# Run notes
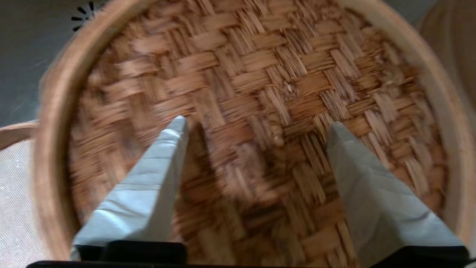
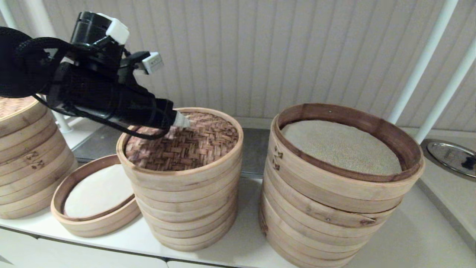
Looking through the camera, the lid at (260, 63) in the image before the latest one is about 16 centimeters away.
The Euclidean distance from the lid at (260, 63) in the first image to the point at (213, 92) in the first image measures 4 centimeters.
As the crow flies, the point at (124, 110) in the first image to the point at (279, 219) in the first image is 11 centimeters.
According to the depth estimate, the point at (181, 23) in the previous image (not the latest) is 17 centimeters from the camera.
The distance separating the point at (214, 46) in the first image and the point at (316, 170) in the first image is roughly 10 centimeters.
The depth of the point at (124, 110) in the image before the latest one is 15 centimeters.
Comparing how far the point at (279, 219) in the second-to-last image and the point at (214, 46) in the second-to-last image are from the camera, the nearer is the point at (279, 219) in the second-to-last image.
